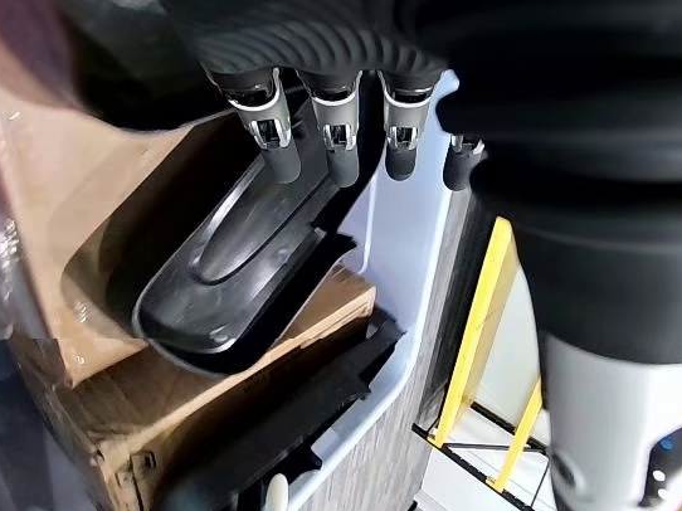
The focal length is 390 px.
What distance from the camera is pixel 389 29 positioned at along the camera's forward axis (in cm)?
6.8

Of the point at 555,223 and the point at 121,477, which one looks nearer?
the point at 555,223

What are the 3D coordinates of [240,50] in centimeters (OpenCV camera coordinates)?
(-2.2, -4.6, 9.1)

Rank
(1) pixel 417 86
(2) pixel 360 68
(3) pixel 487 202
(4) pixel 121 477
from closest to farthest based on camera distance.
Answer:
(3) pixel 487 202 < (2) pixel 360 68 < (1) pixel 417 86 < (4) pixel 121 477

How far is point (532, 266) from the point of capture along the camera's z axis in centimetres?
6.3

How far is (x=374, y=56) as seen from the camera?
86 mm

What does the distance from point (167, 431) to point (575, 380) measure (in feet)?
1.069

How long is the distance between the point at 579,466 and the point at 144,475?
33.6cm

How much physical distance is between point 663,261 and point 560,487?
56 mm

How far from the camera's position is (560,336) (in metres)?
0.064

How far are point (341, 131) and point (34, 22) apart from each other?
0.119 meters

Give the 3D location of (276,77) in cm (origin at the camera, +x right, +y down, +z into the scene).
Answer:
(-2.0, -5.5, 12.4)

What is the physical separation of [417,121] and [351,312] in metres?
0.331

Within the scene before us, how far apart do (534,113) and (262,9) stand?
0.176 ft

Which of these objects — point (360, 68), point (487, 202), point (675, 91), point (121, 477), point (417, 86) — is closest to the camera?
point (675, 91)

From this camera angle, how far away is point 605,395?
2.41 inches

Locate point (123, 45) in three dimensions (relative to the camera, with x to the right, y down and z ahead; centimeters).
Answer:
(-9.5, -9.2, 18.1)

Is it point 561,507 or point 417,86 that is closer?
point 561,507

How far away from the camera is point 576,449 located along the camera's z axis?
0.069 m

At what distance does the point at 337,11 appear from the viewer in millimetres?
71

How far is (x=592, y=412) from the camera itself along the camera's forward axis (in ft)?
0.210

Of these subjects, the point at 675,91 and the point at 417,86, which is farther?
the point at 417,86

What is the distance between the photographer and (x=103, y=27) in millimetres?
172
